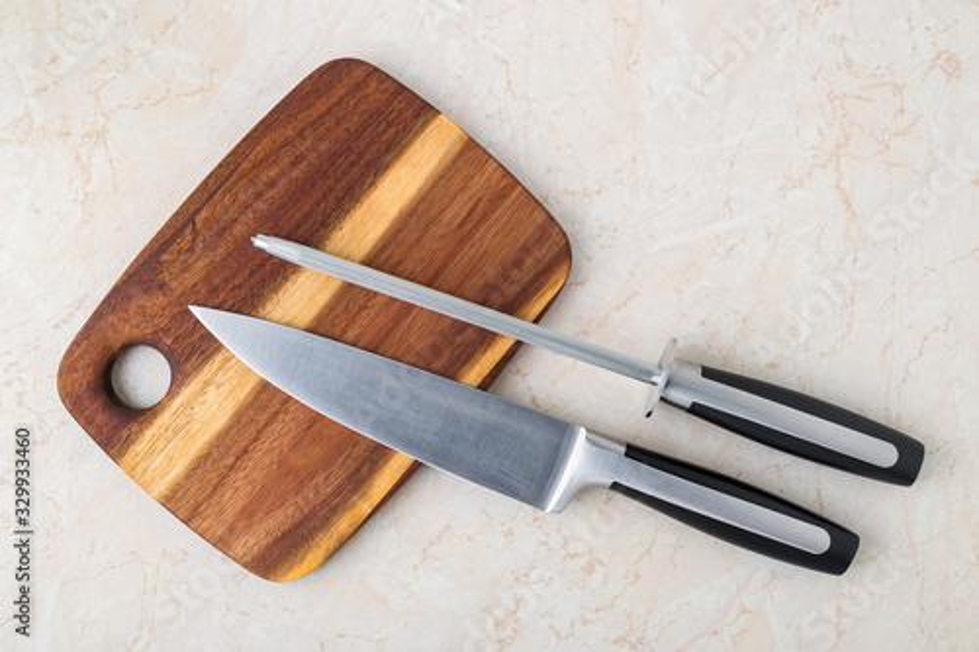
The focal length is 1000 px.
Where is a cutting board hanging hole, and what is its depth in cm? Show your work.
Position in the image: (139, 376)
Edges: (128, 406), (151, 347)
Apparent size = √((151 - 128)² + (406 - 347)²) = 63 px
Physical size ≈ 3.0 cm
Depth = focal length × physical size / apparent size = 1000 × 3.0 / 63 = 47.6 cm
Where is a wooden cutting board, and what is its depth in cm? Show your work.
Position in the image: (341, 208)
Edges: (157, 498), (455, 126)
Apparent size = √((455 - 157)² + (498 - 126)²) = 477 px
Physical size ≈ 21.7 cm
Depth = focal length × physical size / apparent size = 1000 × 21.7 / 477 = 45.5 cm
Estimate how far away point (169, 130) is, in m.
0.482
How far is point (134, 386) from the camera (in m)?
0.473
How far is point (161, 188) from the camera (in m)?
0.481
